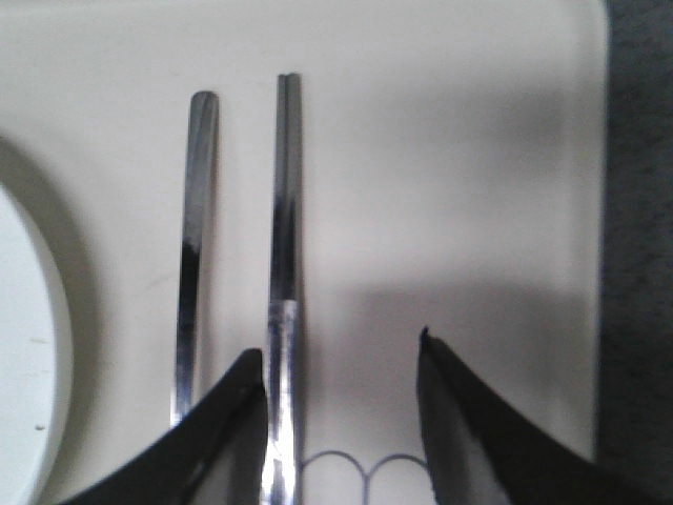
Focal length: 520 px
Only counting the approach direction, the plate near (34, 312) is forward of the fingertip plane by 6.4 cm.
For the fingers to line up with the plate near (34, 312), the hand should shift 10.9 cm to the left.
